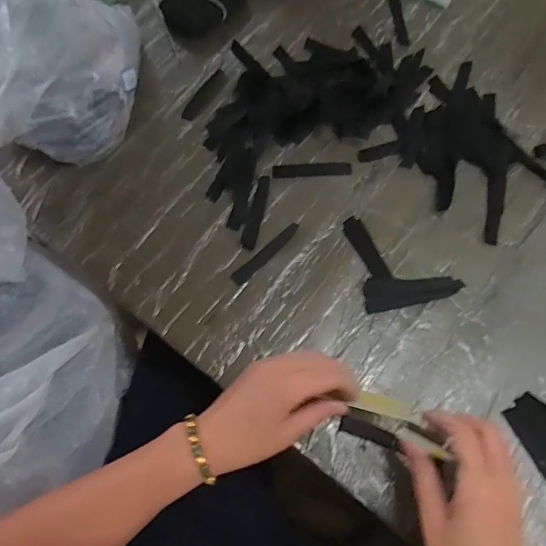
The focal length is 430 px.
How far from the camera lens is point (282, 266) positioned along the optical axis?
45.2 centimetres

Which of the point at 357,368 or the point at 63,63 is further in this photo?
the point at 63,63

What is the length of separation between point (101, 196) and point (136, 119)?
11.4 centimetres

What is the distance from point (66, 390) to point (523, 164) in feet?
1.808

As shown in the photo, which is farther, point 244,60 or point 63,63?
point 244,60

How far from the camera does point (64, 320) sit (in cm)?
44.7

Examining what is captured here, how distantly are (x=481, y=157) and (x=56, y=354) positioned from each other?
0.511m

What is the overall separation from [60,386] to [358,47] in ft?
1.772

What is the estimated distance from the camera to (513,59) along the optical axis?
548 mm

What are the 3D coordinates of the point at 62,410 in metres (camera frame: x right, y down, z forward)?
(-0.204, 0.134, 0.413)

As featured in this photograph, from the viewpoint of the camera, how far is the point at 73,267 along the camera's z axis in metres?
0.463

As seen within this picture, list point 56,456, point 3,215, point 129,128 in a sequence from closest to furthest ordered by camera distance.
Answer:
point 56,456 → point 3,215 → point 129,128

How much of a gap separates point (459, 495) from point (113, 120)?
1.644 feet

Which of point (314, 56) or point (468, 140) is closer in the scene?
point (468, 140)

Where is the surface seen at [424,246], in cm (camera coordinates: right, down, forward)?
(16.1, -2.8, 45.5)

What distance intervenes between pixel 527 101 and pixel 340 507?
98.2 centimetres

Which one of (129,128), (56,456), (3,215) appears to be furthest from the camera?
(129,128)

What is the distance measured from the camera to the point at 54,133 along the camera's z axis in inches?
18.47

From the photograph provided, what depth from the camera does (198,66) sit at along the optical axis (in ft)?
1.832

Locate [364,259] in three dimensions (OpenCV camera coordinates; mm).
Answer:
(97, -14, 450)

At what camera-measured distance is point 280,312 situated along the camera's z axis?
1.419 feet

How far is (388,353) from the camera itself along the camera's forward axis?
0.413 metres

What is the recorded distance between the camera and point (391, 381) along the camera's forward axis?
401 millimetres
